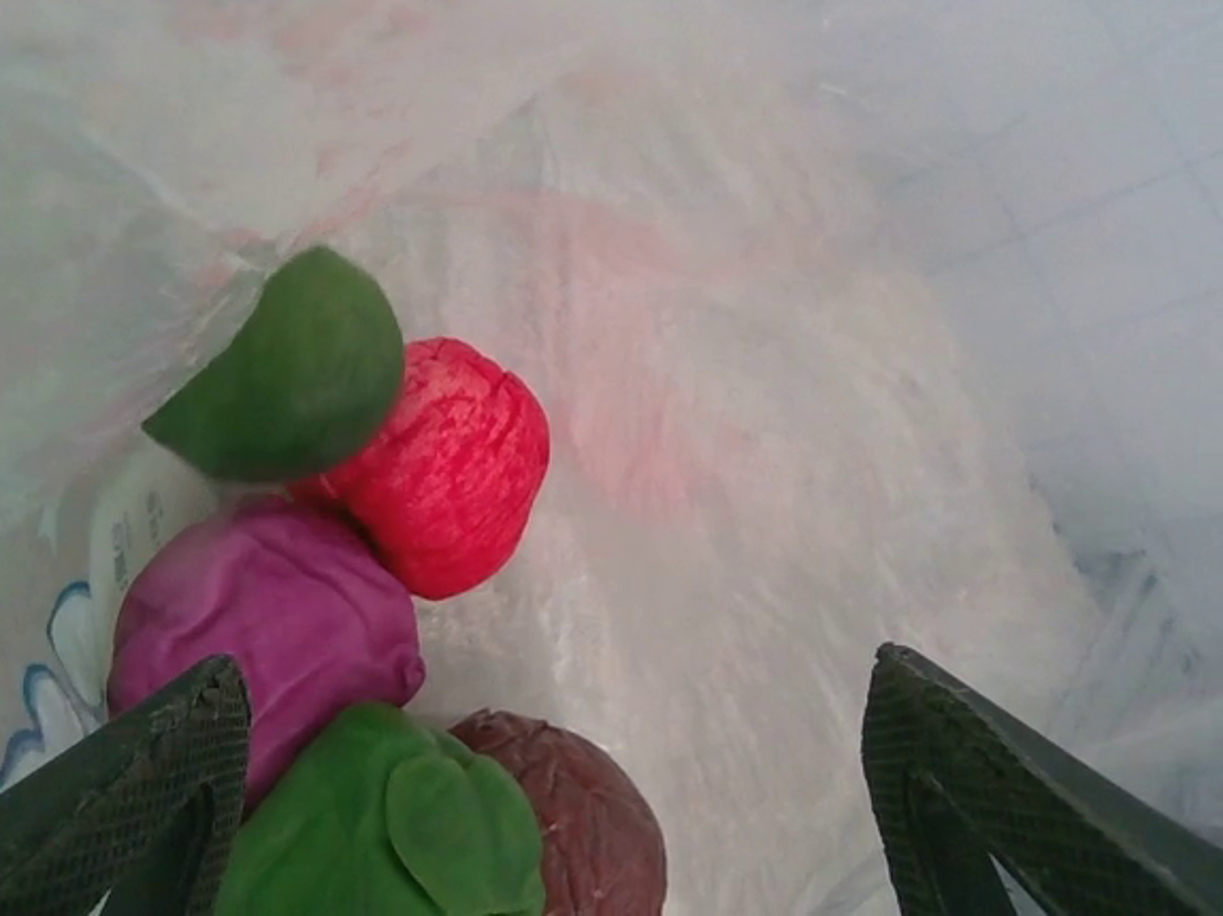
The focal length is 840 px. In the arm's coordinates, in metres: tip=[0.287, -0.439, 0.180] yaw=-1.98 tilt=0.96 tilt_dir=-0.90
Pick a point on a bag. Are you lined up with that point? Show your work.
Bag: at (785, 320)
Spot straight below the gripper: (287, 697)
Gap right in the picture: about 0.243 m
Gap up in the picture: about 0.171 m
Picture right, in the arm's axes = (cos(yaw), sin(yaw)) = (cos(-1.98), sin(-1.98)) = (-0.398, -0.917)
Picture up, in the arm's axes = (-sin(yaw), cos(yaw)) = (0.917, -0.398)
Move = gap right * picture right + gap up * picture up = 0.243 * (-0.398, -0.917) + 0.171 * (0.917, -0.398) = (0.060, -0.291) m
Goal = tip + move = (0.287, -0.439) + (0.060, -0.291) = (0.347, -0.730) m
Length of the move = sqrt(0.060^2 + (-0.291)^2) = 0.297 m
Lined up (within 0.02 m)? 0.297 >= 0.02, so no
